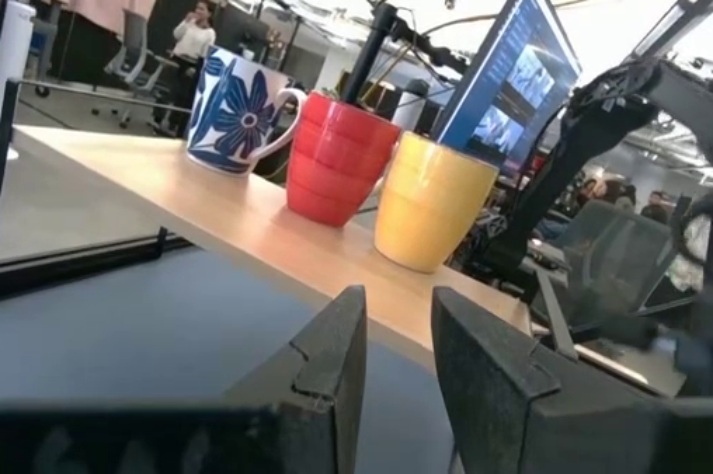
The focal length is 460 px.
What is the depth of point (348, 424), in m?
0.08
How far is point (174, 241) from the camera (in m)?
0.58
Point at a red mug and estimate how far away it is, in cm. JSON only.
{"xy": [344, 138], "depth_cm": 38.0}
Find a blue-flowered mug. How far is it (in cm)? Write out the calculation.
Location: (244, 90)
Edges: (224, 172), (260, 65)
Size in pixels = sqrt((260 - 224)**2 + (172 - 65)**2) = 113 px
Actual size ~ 10.7 cm
Depth = focal length * actual size / size in pixels = 460 * 10.7 / 113 = 43.6 cm
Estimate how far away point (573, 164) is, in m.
0.64
